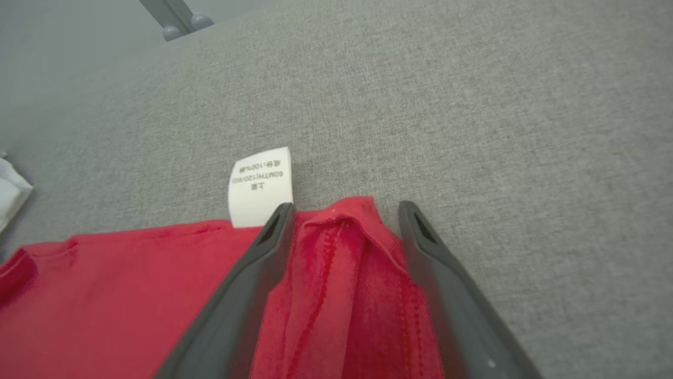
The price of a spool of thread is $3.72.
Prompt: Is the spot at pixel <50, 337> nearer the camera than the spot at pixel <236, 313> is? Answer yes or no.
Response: No.

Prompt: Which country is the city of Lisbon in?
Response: Portugal

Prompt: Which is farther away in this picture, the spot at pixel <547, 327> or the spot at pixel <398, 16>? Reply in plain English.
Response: The farther one is the spot at pixel <398, 16>.

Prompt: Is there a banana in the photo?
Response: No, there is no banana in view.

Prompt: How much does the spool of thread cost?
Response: $3.72

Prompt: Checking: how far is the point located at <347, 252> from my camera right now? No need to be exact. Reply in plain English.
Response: The camera is 103 mm from the point located at <347, 252>.

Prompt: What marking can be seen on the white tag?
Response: Small dark printed text

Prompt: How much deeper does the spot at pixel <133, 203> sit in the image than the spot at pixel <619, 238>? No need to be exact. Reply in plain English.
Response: Roughly 53 mm.

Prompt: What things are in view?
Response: Red cloth, white tag, grey fabric surface, gripper fingers

